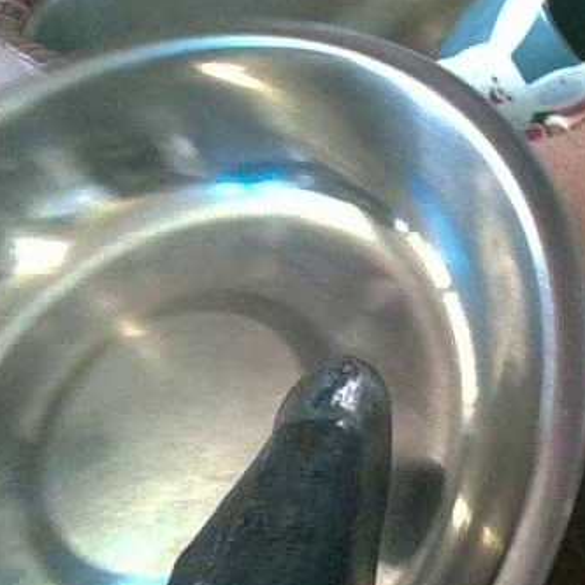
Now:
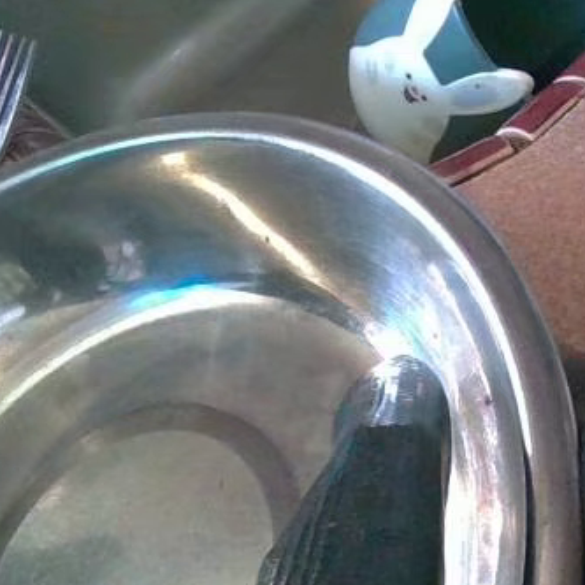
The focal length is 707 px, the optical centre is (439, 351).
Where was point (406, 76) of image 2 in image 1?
[492, 80]
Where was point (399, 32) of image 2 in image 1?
[486, 39]
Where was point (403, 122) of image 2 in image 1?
hidden
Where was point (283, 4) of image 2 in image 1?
hidden
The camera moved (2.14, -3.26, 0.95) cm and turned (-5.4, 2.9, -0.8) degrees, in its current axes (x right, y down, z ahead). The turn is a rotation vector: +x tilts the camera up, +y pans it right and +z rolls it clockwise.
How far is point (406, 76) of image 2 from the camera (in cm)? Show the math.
In image 1: (492, 80)
Lens distortion: small
With the camera's turn undone = (492, 80) rotated by (5.4, -2.9, 0.8) degrees = (462, 2)
Disparity in y = 2 − 76 = -74 px
Pixels from centre = 2 − 351 = -349 px
Depth = (focal length × move down − pixels from centre × move ahead) ÷ disparity = (707 × (-3.26) − (-349) × 0.95) ÷ (-74) = (-2304.82 − (-331.55)) ÷ (-74) = -1973.27 ÷ (-74) = 26.7 cm
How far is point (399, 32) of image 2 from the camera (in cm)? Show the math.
In image 1: (486, 39)
Lens distortion: small
With the camera's turn undone = (486, 39) rotated by (5.4, -2.9, 0.8) degrees = (457, -43)
Disparity in y = -43 − 32 = -75 px
Pixels from centre = -43 − 351 = -394 px
Depth = (focal length × move down − pixels from centre × move ahead) ÷ disparity = (707 × (-3.26) − (-394) × 0.95) ÷ (-75) = (-2304.82 − (-374.3)) ÷ (-75) = -1930.52 ÷ (-75) = 25.7 cm
